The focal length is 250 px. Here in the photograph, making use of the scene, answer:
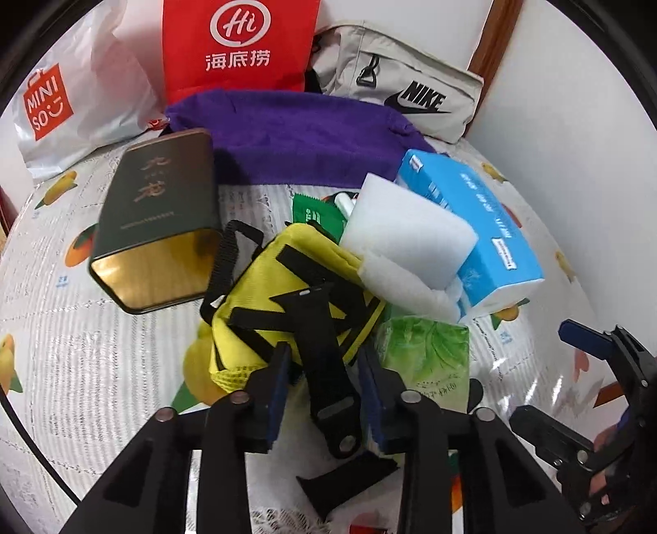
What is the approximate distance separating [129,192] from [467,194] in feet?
0.801

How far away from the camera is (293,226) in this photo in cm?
13.7

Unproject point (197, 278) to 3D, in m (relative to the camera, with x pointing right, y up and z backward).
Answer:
(-0.074, 0.004, -0.133)

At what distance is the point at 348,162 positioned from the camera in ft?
0.703

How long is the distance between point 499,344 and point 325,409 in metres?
0.162

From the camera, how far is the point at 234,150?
0.183m

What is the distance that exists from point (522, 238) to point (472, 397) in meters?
0.140

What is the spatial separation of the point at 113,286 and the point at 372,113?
0.409 m

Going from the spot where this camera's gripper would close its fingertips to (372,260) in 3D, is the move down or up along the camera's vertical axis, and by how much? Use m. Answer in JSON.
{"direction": "up", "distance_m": 0.048}

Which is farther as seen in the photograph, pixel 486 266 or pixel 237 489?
pixel 486 266

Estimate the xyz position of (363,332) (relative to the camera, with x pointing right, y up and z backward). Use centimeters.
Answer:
(2.1, -2.5, -13.3)

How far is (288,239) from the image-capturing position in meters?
0.137

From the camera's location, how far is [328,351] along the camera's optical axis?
0.111 meters

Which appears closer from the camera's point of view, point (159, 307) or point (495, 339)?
point (159, 307)

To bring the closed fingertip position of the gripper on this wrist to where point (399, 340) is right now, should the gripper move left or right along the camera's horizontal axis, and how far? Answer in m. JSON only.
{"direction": "right", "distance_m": 0.039}

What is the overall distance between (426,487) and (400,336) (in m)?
0.090

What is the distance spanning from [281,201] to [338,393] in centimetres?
16.6

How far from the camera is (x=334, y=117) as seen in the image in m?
0.326

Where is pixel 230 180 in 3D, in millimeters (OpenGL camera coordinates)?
(-85, 95, -205)

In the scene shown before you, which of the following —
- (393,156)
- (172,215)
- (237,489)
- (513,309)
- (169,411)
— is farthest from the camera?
(393,156)

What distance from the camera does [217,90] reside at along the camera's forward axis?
0.264 m

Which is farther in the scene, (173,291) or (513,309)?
(513,309)

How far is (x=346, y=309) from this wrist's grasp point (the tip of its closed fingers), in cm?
2.5

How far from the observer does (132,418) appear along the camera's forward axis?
0.326 feet

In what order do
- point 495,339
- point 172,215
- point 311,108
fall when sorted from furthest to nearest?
1. point 311,108
2. point 495,339
3. point 172,215

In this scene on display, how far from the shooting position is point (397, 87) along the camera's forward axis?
0.305 metres

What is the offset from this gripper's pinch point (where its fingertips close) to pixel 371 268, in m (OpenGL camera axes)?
(0.025, 0.044, 0.000)
